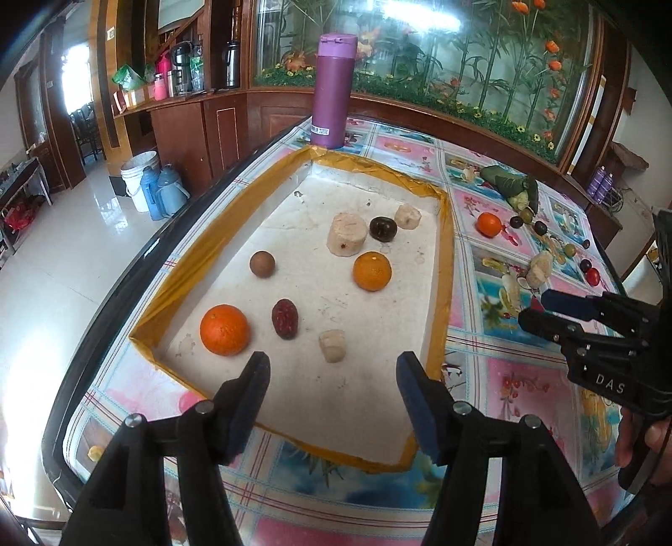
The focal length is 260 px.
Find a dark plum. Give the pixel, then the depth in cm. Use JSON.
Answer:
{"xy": [381, 228], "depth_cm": 24.7}

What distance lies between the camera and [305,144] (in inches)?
16.22

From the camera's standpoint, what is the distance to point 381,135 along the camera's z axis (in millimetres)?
462

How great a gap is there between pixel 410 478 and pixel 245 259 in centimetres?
21.8

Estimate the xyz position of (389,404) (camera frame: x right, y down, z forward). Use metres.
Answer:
(0.039, 0.078, 0.159)

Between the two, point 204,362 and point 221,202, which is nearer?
point 204,362

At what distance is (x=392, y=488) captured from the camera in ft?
0.40

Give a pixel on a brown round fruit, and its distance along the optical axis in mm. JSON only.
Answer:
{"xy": [263, 263], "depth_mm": 201}

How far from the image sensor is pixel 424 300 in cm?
21.6

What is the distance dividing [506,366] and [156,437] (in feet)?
0.80

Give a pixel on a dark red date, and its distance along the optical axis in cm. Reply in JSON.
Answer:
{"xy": [284, 318], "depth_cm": 17.8}

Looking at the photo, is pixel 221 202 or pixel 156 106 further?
pixel 156 106

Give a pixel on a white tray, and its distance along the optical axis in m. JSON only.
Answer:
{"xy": [447, 269], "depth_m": 0.196}

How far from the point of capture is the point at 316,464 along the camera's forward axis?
13.0cm

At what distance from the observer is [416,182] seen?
0.919 ft

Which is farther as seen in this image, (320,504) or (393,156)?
(393,156)

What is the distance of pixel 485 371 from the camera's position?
0.18 meters

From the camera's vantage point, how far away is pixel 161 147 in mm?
1150

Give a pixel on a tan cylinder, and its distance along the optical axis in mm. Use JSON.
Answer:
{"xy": [347, 233], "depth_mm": 221}

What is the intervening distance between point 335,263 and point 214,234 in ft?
0.36

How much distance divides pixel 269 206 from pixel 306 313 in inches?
5.10

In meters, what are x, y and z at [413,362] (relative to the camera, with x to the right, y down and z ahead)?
(0.035, 0.031, 0.104)

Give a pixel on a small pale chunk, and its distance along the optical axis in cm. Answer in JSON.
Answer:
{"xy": [333, 345], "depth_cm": 17.8}
